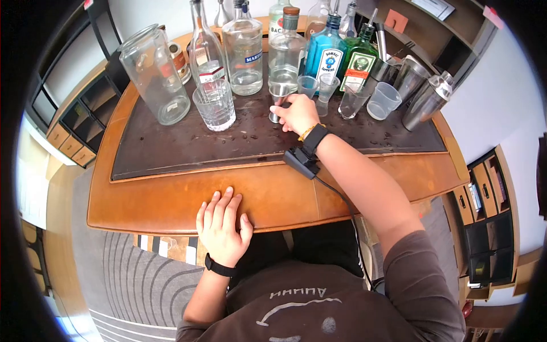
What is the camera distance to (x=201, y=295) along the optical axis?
256 mm

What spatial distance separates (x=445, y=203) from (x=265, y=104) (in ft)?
5.525

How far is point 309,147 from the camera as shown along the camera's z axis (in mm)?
281

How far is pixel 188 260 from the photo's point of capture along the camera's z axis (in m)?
0.665

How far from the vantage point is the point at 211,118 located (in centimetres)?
33.5

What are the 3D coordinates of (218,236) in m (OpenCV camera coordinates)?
(-0.111, 0.100, 0.266)

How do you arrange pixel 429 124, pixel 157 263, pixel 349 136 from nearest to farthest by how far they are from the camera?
pixel 349 136, pixel 429 124, pixel 157 263

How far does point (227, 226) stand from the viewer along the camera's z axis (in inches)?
10.60

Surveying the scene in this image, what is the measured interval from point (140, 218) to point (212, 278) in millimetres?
217

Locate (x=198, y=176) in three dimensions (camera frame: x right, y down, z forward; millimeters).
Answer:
(-178, -1, 332)

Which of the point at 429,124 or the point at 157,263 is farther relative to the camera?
the point at 157,263

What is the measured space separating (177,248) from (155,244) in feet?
0.525

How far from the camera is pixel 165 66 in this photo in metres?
0.329

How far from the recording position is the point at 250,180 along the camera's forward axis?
33.6 centimetres

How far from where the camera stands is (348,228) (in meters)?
0.483

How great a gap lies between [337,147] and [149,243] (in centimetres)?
99.6

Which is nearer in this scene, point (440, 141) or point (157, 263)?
point (440, 141)

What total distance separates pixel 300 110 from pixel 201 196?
0.816ft

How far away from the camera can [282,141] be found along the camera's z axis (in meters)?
0.380

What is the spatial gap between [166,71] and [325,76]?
43.7 centimetres

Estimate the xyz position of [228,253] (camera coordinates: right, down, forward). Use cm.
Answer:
(-9.8, 13.3, 27.4)

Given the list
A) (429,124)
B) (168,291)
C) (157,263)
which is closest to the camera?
(429,124)
